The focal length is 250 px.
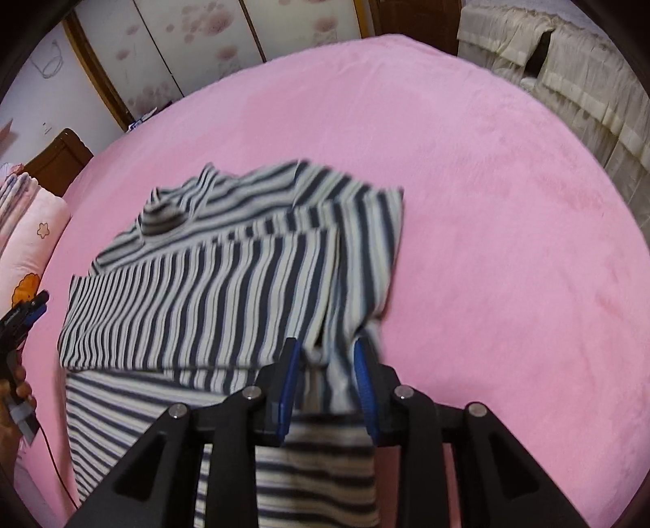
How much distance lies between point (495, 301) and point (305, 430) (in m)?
0.154

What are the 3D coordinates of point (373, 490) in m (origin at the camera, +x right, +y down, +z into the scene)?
(0.027, 0.123, 0.105)

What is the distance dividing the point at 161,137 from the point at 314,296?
32.88 inches

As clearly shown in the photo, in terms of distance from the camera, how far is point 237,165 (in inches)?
11.90

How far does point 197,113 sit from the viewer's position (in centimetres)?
58.9

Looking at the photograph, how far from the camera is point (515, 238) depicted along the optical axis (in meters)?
0.160

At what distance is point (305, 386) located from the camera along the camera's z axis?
14.5 cm

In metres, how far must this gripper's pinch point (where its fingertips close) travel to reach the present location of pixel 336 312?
0.033

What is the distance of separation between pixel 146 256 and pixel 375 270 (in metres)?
0.280

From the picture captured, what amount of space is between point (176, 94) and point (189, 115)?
1.399 meters

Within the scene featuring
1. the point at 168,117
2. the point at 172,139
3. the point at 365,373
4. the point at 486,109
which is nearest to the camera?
the point at 365,373

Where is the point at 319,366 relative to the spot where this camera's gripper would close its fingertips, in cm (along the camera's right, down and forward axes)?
(-0.6, 1.8, 1.8)

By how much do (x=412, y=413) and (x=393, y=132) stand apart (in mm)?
300

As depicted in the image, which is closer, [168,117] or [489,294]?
[489,294]

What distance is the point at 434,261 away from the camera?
17.0cm

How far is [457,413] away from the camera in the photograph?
67 millimetres

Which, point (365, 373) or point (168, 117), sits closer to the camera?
point (365, 373)

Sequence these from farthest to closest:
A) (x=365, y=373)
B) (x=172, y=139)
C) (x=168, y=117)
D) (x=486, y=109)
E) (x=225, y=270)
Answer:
(x=168, y=117), (x=172, y=139), (x=486, y=109), (x=225, y=270), (x=365, y=373)

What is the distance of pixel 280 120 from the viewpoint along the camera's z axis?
35.2 centimetres

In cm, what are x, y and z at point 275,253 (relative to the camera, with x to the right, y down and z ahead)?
(-4.1, -2.1, 19.3)

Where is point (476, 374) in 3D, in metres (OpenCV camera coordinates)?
(0.095, 0.060, 0.128)

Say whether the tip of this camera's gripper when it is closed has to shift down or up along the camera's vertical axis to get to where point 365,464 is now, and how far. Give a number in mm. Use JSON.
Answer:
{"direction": "down", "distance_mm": 72}

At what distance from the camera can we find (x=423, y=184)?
8.18 inches

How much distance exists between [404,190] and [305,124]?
0.211 meters

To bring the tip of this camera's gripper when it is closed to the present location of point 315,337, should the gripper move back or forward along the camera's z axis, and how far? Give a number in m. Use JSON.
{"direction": "forward", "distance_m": 0.028}

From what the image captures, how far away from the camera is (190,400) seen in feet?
0.520

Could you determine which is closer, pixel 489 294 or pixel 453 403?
pixel 453 403
